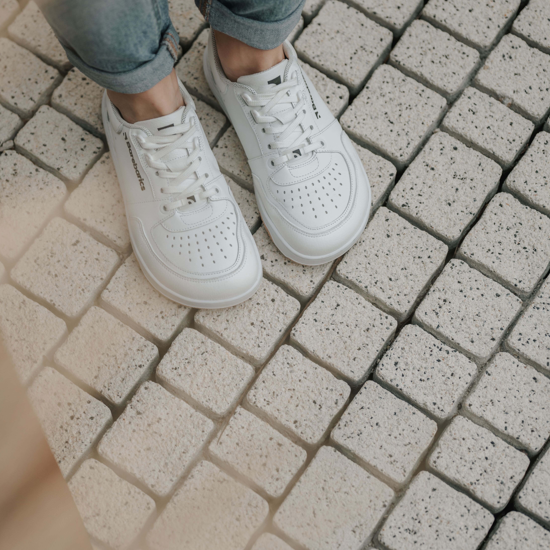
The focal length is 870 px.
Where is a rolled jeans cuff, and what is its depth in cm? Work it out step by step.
Pixel: (136, 74)
Edges: (83, 73), (177, 58)
Apparent size = √((177 − 83)² + (73 − 58)²) = 95 px
Real size ≈ 9.0 cm
Depth = focal length × real size ÷ apparent size = 870 × 9.0 ÷ 95 = 82.4 cm
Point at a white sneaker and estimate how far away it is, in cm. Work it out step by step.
Pixel: (294, 158)
Edges: (211, 33), (342, 253)
Apparent size = √((342 − 211)² + (253 − 33)²) = 256 px
Real size ≈ 27.7 cm
Depth = focal length × real size ÷ apparent size = 870 × 27.7 ÷ 256 = 94.1 cm
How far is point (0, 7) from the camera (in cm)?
103.6
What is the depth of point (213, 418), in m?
0.910
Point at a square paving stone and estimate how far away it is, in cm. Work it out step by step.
Pixel: (156, 439)
Edges: (122, 469), (188, 406)
Apparent size = √((188 − 122)² + (469 − 406)²) = 91 px
Real size ≈ 9.5 cm
Depth = focal length × real size ÷ apparent size = 870 × 9.5 ÷ 91 = 90.8 cm
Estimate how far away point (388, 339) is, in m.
0.935
